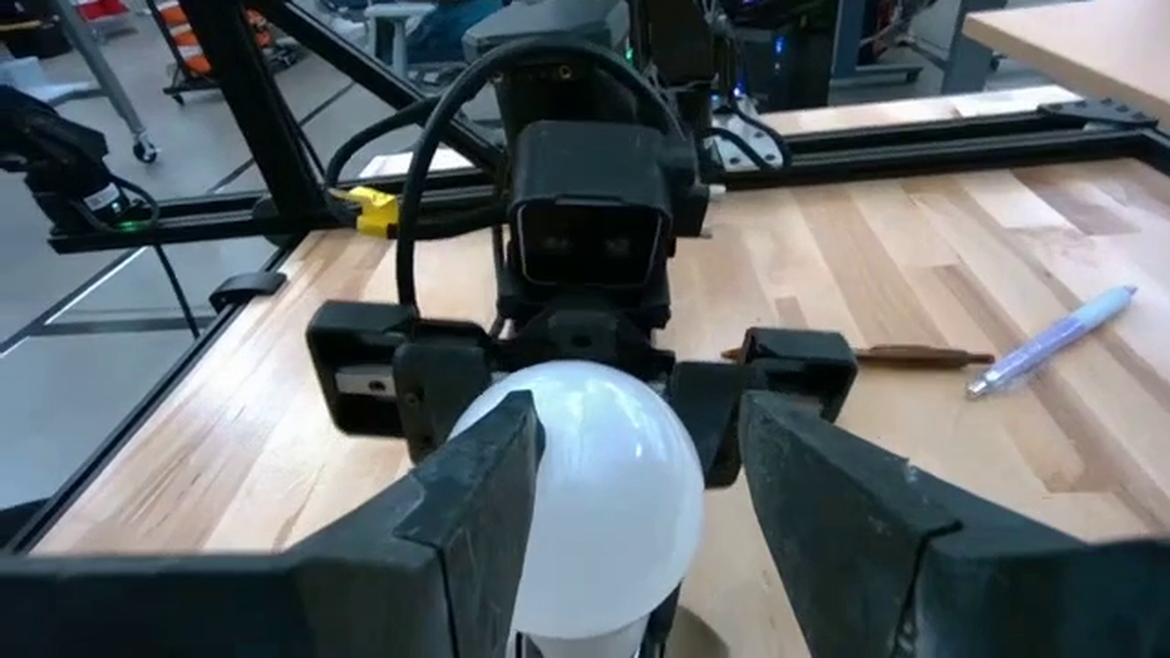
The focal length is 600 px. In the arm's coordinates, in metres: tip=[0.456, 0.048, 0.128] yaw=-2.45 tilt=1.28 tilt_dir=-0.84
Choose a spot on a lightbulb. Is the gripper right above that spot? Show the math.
Lightbulb: pixel (615, 530)
Going straight down, the gripper lands at: (652, 472)
Error right in the picture ~ -0.008 m
Error up in the picture ~ -0.009 m
Picture right, in the arm's axes = (cos(yaw), sin(yaw)) = (cos(-2.45), sin(-2.45)) = (-0.770, -0.638)
Picture up, in the arm's axes = (-sin(yaw), cos(yaw)) = (0.638, -0.770)
Move = error right * picture right + error up * picture up = -0.008 * (-0.770, -0.638) + (-0.009) * (0.638, -0.770) = (0.000, 0.012) m
New position = tip + move = (0.456, 0.048) + (0.000, 0.012) = (0.456, 0.060) m
Distance to move = sqrt(0.000**2 + 0.012**2) = 0.012 m
Lined up (within 0.02 m)? 0.012 < 0.02, so yes
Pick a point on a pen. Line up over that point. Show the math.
Pen: pixel (1106, 304)
Going straight down, the gripper lands at: (652, 472)
Error right in the picture ~ 0.263 m
Error up in the picture ~ 0.195 m
Picture right, in the arm's axes = (cos(yaw), sin(yaw)) = (cos(-2.45), sin(-2.45)) = (-0.770, -0.638)
Picture up, in the arm's axes = (-sin(yaw), cos(yaw)) = (0.638, -0.770)
Move = error right * picture right + error up * picture up = 0.263 * (-0.770, -0.638) + 0.195 * (0.638, -0.770) = (-0.078, -0.318) m
New position = tip + move = (0.456, 0.048) + (-0.078, -0.318) = (0.378, -0.270) m
Distance to move = sqrt((-0.078)**2 + (-0.318)**2) = 0.327 m
Lined up before the move (within 0.02 m)? 0.327 >= 0.02, so no
